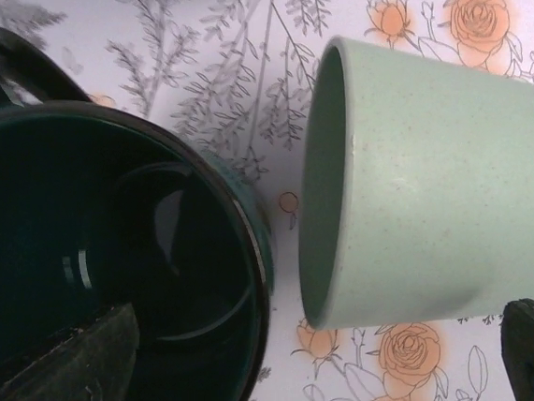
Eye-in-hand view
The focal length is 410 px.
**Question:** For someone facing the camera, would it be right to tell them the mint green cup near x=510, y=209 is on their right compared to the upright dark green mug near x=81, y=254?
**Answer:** No.

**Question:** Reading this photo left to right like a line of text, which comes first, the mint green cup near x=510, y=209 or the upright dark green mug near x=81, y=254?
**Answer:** The upright dark green mug.

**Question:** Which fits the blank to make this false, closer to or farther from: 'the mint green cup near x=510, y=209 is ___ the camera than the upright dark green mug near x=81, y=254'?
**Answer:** Farther from.

